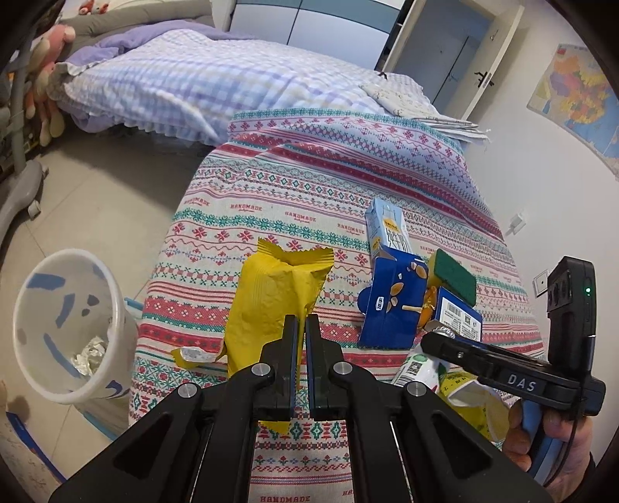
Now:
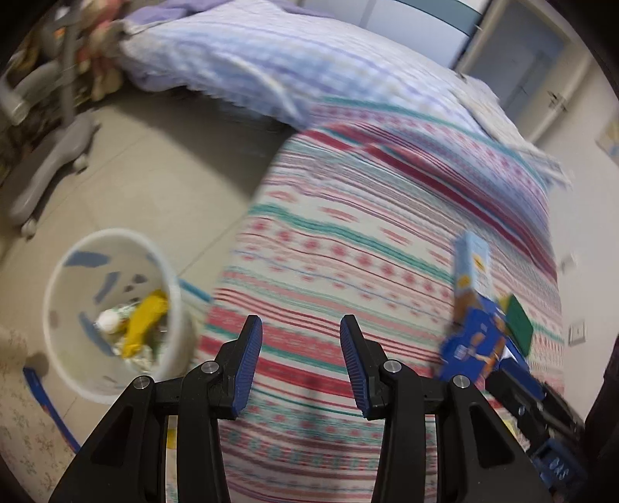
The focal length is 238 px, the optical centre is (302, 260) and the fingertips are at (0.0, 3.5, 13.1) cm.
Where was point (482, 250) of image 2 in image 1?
[394, 214]
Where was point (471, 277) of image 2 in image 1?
[382, 237]
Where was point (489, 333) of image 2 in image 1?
[408, 281]
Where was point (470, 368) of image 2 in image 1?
[397, 319]
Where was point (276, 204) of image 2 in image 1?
[192, 209]
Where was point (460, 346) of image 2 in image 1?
[380, 298]
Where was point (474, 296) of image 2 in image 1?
[385, 250]
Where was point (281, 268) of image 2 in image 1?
[197, 258]
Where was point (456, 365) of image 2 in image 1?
[378, 317]
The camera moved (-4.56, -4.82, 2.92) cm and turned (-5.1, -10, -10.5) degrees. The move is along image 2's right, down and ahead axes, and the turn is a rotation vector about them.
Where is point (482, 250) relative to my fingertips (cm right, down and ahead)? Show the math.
Same point in image 1: (394, 214)
Lens distortion: noticeable, but triangulation still works here
With the camera's turn undone = (394, 214) rotated by (5.1, 10, 10.5) degrees = (458, 210)
Disparity in y = 210 − 250 = -40 px
Pixels from centre = 210 − 260 = -50 px
Depth = (focal length × move down − pixels from centre × move ahead) / disparity = (238 × (-4.82) − (-50) × 2.92) / (-40) = (-1147.16 − (-146)) / (-40) = -1001.16 / (-40) = 25.0 cm
Right of the camera ≈ 23.9 cm
Down from the camera ≈ -1.3 cm
From the fingertips = (right, down, depth) − fingertips = (23.9, -1.3, 25.0) − (0.0, 3.5, 13.1) = (23.9, -4.8, 11.9) cm
If I closed now, would that point be between the fingertips? no
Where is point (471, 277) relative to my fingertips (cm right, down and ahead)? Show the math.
Same point in image 1: (382, 237)
Lens distortion: too large to triangulate
Depth by eye ≈ 22.0 cm
Right of the camera ≈ 19.1 cm
Down from the camera ≈ 1.9 cm
From the fingertips = (right, down, depth) − fingertips = (19.1, 1.9, 22.0) − (0.0, 3.5, 13.1) = (19.1, -1.6, 8.9) cm
If I closed now, would that point be between the fingertips? no
